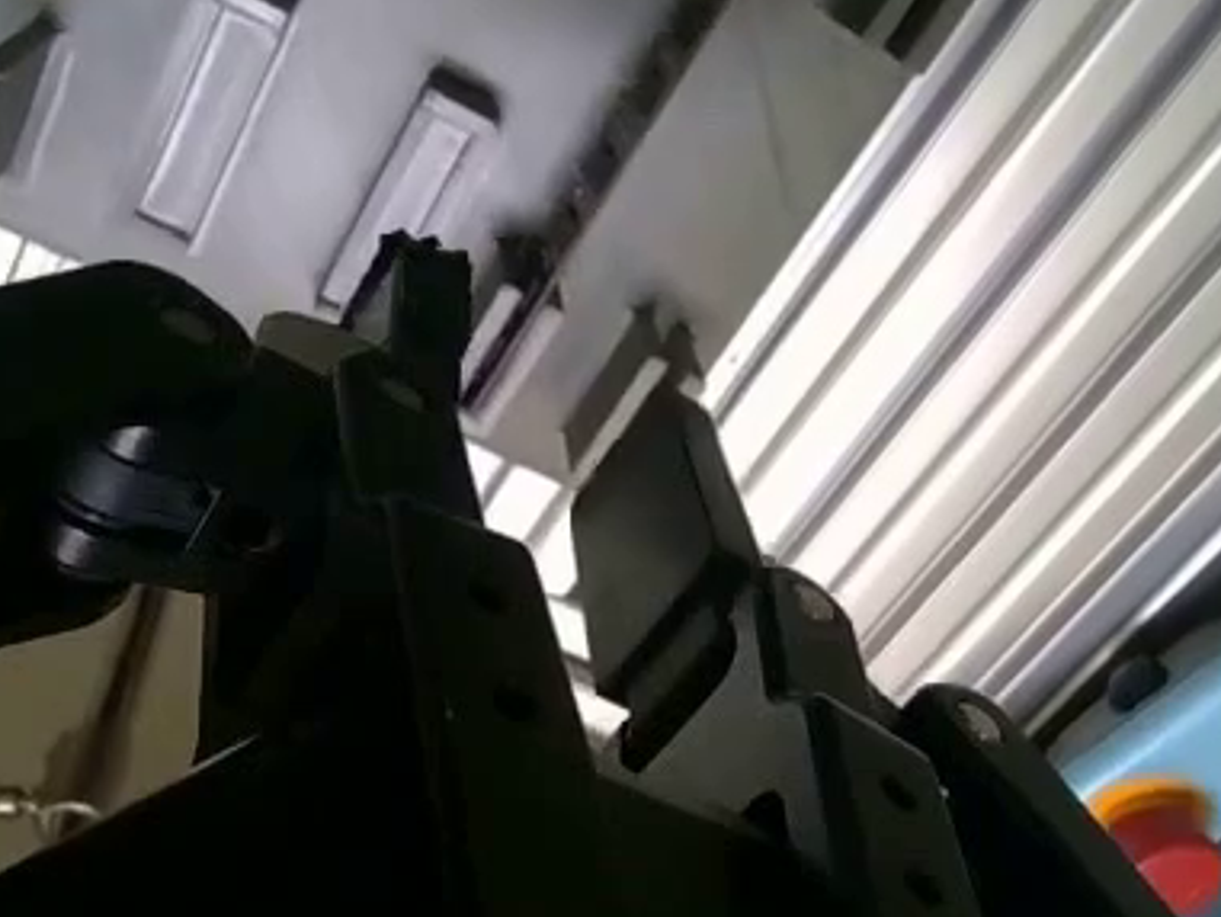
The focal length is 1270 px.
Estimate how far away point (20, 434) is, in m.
0.09
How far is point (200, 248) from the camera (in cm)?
27.9
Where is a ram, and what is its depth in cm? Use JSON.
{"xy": [639, 91], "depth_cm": 26.4}
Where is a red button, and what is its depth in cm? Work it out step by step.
Position in the image: (1177, 860)
Opposite edges: (1142, 805), (1213, 900)
Apparent size = √((1213 - 1142)² + (900 - 805)²) = 119 px
Real size ≈ 2.8 cm
Depth = focal length × real size / apparent size = 1270 × 2.8 / 119 = 29.9 cm
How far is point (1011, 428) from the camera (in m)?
0.32
